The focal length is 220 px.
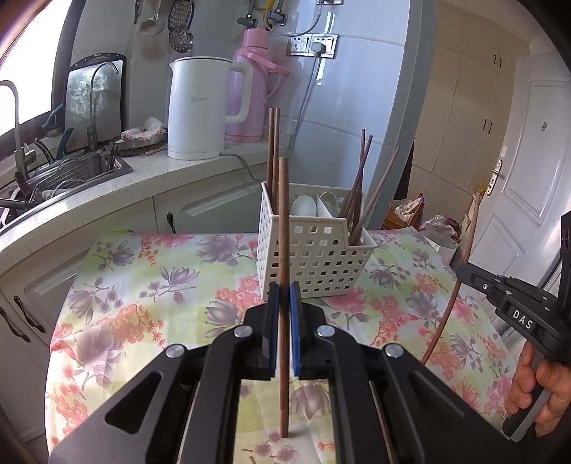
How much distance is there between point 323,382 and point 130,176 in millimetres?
490

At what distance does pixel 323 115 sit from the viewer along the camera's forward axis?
577 millimetres

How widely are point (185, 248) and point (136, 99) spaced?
2.098 feet

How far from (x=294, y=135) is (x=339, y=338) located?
691 millimetres

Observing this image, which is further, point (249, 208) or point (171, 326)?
point (249, 208)

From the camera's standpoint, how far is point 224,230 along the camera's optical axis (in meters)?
0.665

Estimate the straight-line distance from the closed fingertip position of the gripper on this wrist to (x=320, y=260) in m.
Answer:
0.145

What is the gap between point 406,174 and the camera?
0.766 m

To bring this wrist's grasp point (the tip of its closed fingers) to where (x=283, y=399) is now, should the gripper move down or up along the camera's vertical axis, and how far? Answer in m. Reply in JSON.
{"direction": "down", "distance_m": 0.067}

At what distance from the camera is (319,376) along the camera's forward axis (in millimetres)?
68

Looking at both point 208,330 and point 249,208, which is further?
point 249,208

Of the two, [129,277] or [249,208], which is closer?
[129,277]

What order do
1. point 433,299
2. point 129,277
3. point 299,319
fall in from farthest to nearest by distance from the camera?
1. point 433,299
2. point 129,277
3. point 299,319

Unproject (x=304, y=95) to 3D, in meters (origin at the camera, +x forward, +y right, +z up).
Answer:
(0.579, 0.062, 0.429)

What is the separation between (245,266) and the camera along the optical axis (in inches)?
13.94

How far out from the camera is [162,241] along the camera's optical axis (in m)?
0.366

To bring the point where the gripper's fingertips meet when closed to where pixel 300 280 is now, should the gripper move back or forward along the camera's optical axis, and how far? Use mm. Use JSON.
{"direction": "forward", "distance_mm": 157}

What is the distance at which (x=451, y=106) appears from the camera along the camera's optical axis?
4.554ft

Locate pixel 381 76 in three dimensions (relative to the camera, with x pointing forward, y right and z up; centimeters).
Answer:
(42.5, 25.5, 41.7)

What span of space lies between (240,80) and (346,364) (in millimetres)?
628

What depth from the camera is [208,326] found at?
256 millimetres

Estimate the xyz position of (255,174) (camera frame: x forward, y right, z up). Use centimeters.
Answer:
(64.6, -8.8, 18.4)

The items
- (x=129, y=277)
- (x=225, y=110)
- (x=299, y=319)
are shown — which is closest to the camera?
(x=299, y=319)

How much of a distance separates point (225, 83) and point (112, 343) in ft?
1.787

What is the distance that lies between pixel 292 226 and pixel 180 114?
0.396m

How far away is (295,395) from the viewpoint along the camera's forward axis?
20.0 cm

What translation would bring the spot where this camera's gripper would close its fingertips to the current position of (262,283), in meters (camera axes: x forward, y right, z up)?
(0.158, -0.028, -0.030)
